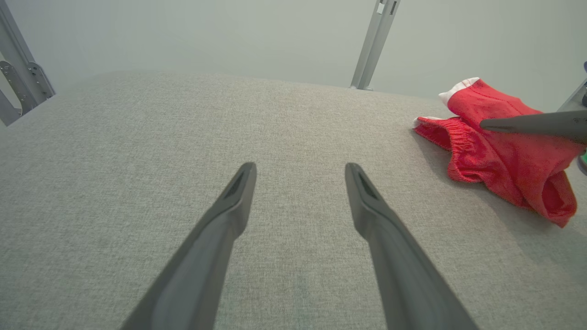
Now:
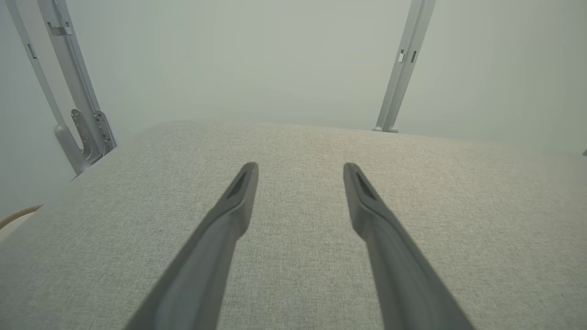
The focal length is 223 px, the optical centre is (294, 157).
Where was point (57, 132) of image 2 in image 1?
out of view
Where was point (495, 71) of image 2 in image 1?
[473, 29]
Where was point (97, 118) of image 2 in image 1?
[33, 72]
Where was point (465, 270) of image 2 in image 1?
[426, 230]
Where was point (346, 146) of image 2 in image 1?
[312, 102]
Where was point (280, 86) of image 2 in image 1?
[246, 35]
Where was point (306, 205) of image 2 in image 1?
[260, 164]
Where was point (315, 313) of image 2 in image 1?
[260, 283]
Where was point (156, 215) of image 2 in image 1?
[77, 179]
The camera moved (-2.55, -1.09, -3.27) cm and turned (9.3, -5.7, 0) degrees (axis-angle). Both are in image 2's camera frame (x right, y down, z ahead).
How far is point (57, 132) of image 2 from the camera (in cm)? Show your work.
Same point in image 1: out of view, so can't triangulate
Depth ≈ 60.1 cm
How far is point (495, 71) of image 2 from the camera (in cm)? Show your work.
Same point in image 1: (473, 29)
Lens distortion: too large to triangulate
Depth ≈ 71.1 cm
